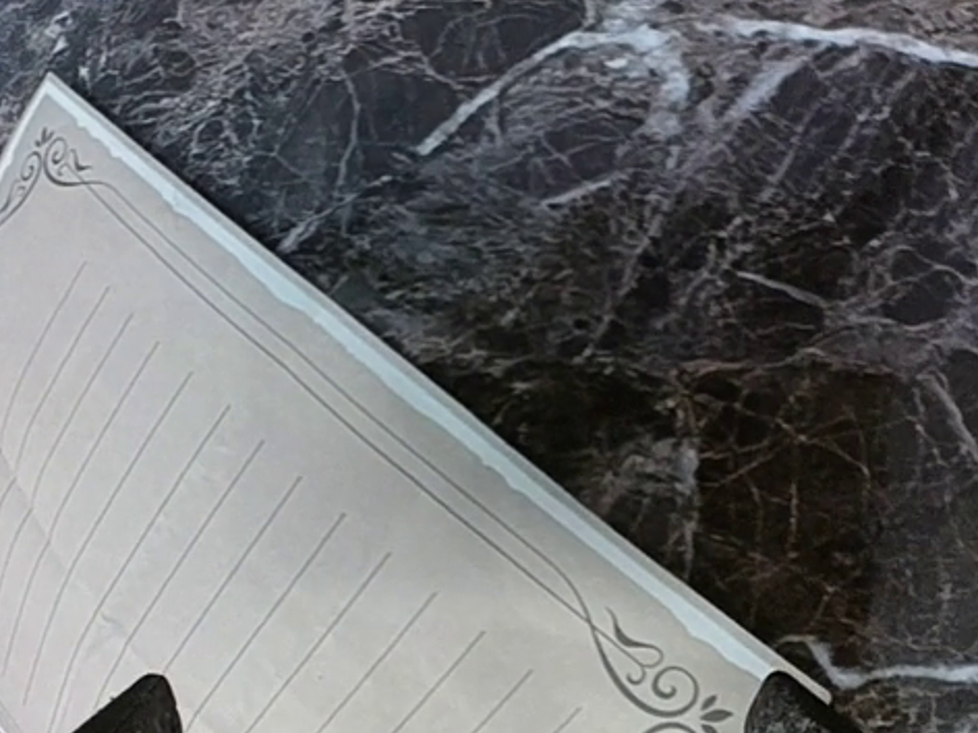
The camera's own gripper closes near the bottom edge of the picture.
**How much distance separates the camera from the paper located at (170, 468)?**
15.8 cm

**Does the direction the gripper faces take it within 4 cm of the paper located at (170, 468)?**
No

